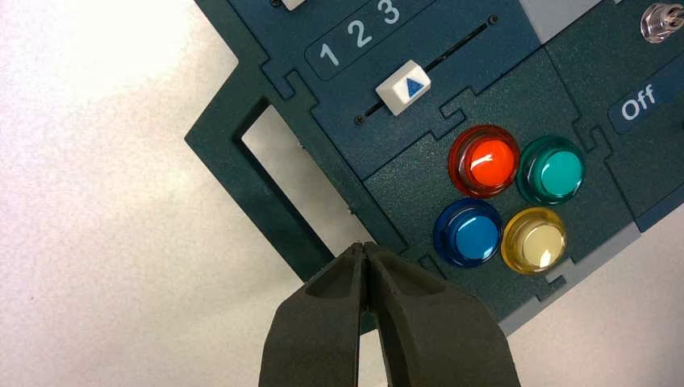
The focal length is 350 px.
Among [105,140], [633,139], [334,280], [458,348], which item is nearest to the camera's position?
[458,348]

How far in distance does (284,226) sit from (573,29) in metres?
0.155

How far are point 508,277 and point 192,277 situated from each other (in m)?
0.195

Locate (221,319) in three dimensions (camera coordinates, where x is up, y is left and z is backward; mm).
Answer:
(-88, 84, -244)

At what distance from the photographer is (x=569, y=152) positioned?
0.154 meters

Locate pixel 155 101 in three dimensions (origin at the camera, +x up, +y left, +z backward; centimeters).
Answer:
(5.8, 11.4, -21.4)

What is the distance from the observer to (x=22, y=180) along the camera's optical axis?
212mm

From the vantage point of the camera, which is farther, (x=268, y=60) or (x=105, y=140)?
(x=105, y=140)

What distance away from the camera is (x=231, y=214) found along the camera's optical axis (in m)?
0.232

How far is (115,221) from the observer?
0.223 metres

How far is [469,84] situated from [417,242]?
7.4 centimetres

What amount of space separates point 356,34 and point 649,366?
1.228 ft

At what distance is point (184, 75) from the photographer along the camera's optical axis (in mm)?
214

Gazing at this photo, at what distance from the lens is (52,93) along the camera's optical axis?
0.675ft

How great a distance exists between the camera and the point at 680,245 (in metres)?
0.283

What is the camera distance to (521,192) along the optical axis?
0.535 ft

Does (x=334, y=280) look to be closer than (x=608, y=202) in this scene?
Yes

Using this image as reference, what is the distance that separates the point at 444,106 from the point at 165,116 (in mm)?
167

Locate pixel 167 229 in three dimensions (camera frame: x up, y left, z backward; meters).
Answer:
(-0.023, 0.114, -0.229)

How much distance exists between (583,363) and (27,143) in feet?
1.438

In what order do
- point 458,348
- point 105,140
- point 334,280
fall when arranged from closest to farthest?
point 458,348, point 334,280, point 105,140

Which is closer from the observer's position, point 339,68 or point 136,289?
point 339,68

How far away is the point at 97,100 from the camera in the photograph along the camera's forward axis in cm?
21.0
